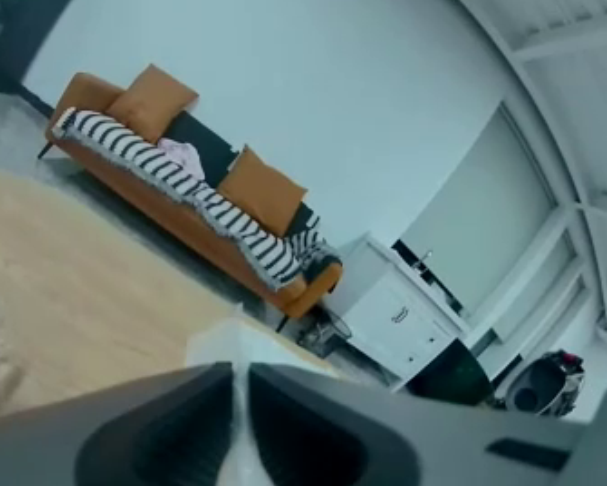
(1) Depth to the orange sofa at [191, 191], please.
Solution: 1.19 meters
